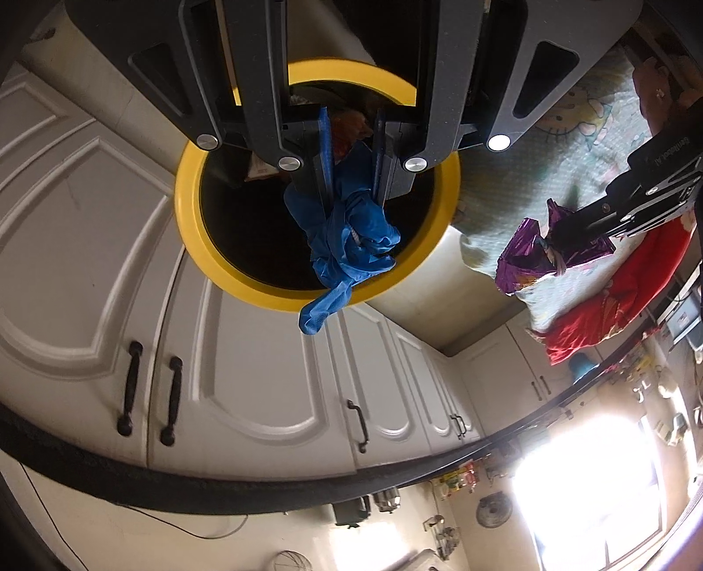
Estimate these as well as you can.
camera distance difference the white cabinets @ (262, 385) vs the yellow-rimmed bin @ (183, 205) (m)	0.225
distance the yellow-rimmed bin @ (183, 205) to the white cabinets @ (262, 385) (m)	0.329
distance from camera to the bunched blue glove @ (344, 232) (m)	0.099
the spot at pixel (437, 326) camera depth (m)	1.477
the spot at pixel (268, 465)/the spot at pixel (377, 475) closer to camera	spot at pixel (268, 465)
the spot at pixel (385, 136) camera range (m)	0.070
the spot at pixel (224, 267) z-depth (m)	0.256
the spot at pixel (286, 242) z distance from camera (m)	0.355
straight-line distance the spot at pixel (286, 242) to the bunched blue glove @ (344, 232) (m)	0.273
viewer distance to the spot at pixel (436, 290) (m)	1.247
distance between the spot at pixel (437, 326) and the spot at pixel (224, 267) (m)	1.392
